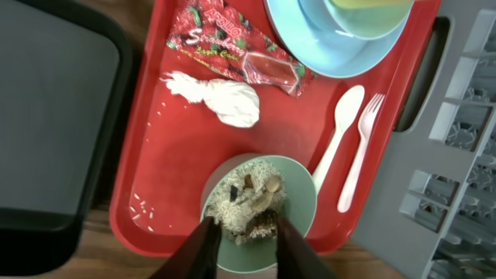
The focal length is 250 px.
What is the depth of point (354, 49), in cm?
27.5
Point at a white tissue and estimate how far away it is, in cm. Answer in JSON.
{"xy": [229, 97], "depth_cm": 21.2}
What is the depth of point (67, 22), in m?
0.178
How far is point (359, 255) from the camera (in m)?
0.388
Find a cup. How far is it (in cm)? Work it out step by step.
Location: (367, 23)
Opposite edges: (306, 19), (402, 21)
Size in the image = √((402 − 306)² + (21 − 19)²) = 96 px
Actual size ≈ 8.6 cm
Distance = focal length × actual size ÷ size in the image = 250 × 8.6 ÷ 96 = 22.4 cm
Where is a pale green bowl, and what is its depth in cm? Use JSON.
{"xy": [246, 258], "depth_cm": 25.5}
